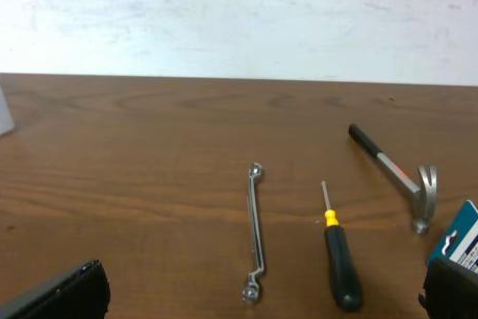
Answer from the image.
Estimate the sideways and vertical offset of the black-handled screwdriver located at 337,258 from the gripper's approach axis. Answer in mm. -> right 63 mm, down 112 mm
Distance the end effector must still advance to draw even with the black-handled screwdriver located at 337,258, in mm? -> 145 mm
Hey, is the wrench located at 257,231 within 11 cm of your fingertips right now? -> no
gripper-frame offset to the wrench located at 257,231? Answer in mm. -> left 3 mm, down 117 mm, forward 186 mm
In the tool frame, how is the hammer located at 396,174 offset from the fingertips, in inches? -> right 5.8 in, down 3.6 in, forward 10.1 in
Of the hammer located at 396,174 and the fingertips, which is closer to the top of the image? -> the hammer located at 396,174
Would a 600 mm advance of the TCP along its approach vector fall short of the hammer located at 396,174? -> no
